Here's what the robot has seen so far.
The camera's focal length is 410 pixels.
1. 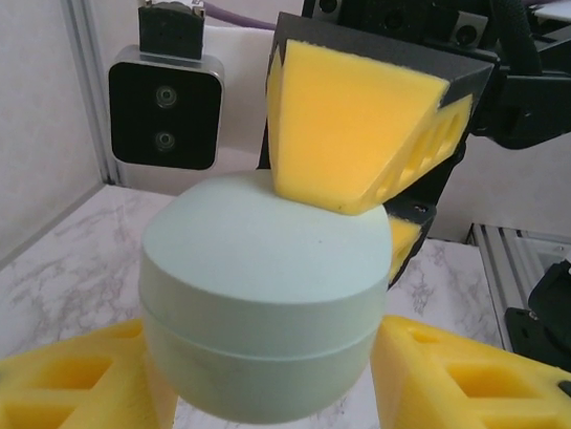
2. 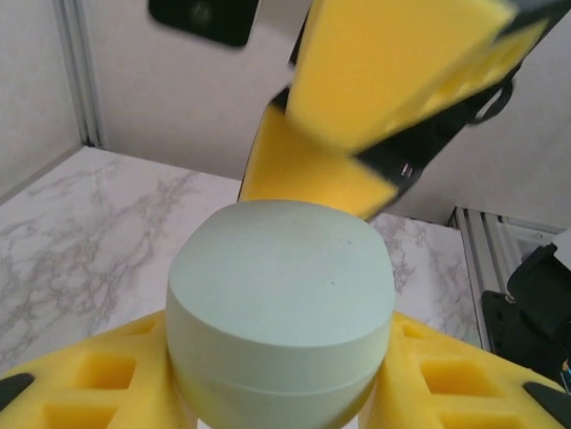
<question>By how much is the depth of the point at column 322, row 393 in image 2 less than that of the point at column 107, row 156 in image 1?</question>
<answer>773 millimetres.</answer>
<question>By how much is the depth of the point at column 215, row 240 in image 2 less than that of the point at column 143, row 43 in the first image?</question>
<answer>73 millimetres.</answer>
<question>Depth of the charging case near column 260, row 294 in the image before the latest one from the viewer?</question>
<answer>Around 57 millimetres.</answer>
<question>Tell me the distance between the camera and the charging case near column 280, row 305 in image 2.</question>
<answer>Around 57 millimetres.</answer>
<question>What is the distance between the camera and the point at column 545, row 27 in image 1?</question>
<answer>Around 217 millimetres.</answer>
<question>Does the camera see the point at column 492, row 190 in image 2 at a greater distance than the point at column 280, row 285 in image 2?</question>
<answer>Yes.</answer>
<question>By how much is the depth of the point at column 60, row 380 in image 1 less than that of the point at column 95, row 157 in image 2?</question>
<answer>684 millimetres.</answer>
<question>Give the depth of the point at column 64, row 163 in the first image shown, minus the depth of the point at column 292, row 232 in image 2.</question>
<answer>663 millimetres.</answer>
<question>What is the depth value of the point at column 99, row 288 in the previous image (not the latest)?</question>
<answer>Around 572 millimetres.</answer>
